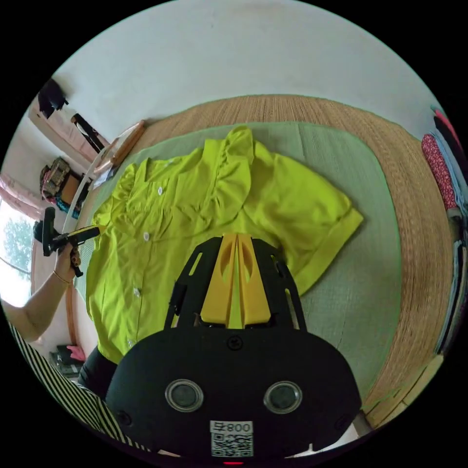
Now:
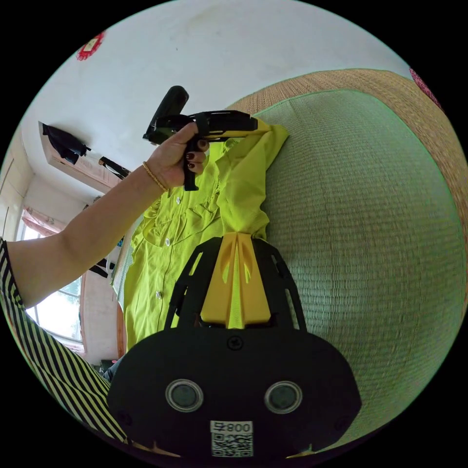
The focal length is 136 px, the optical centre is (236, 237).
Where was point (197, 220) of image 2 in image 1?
[186, 222]
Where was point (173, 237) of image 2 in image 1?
[154, 233]
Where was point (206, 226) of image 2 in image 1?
[198, 232]
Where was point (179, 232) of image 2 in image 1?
[162, 229]
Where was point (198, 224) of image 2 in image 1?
[187, 227]
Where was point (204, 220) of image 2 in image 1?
[195, 224]
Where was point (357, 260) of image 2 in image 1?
[319, 286]
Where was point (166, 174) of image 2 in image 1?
moved
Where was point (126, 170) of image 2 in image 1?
[96, 132]
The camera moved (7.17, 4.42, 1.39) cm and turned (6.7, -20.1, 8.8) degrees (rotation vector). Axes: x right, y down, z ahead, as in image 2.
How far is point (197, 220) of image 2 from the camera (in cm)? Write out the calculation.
Match in image 1: (186, 222)
Lens distortion: small
Corrected for the turn = (186, 222) rotated by (-6.7, 20.1, -8.8) degrees = (235, 242)
Disparity in x = 235 - 197 = 38 px
Pixels from centre = 235 - 236 = -1 px
Depth = (focal length × move right - pixels from centre × move ahead) / disparity = (136 × 7.17 - (-1) × 1.39) / 38 = (975.12 - (-1.39)) / 38 = 976.51 / 38 = 25.7 cm
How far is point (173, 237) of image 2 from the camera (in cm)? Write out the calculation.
Match in image 1: (154, 233)
Lens distortion: too large to triangulate
Estimated depth ≈ 30.2 cm
